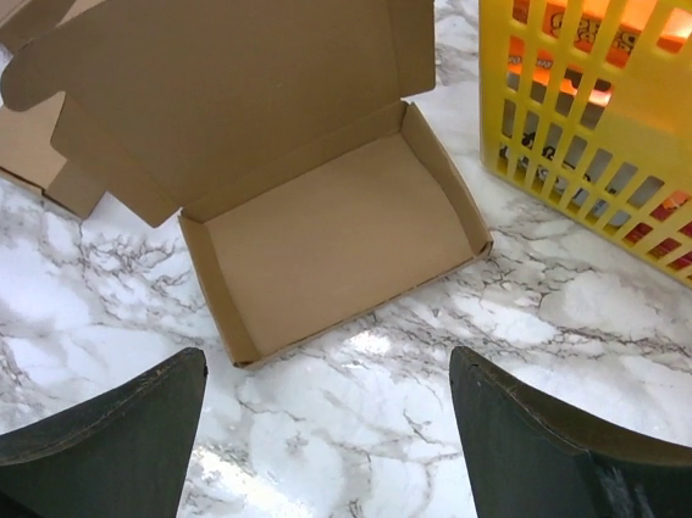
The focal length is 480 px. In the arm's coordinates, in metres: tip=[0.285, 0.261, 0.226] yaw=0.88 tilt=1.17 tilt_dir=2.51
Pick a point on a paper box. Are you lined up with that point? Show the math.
Paper box: pixel (331, 232)
Where the gripper would land, going straight down: (376, 405)
Error right in the picture ≈ -0.032 m
Error up in the picture ≈ 0.136 m
Picture right, in the arm's axes = (cos(yaw), sin(yaw)) = (cos(0.88), sin(0.88)) = (0.637, 0.771)
Picture up, in the arm's axes = (-sin(yaw), cos(yaw)) = (-0.771, 0.637)
Move = error right × picture right + error up × picture up = -0.032 × (0.637, 0.771) + 0.136 × (-0.771, 0.637) = (-0.125, 0.062) m
Target = tip + move = (0.285, 0.261) + (-0.125, 0.062) = (0.160, 0.323) m
Distance to move = √((-0.125)² + 0.062²) = 0.140 m
Lined up (within 0.02 m)? 0.140 ≥ 0.02, so no
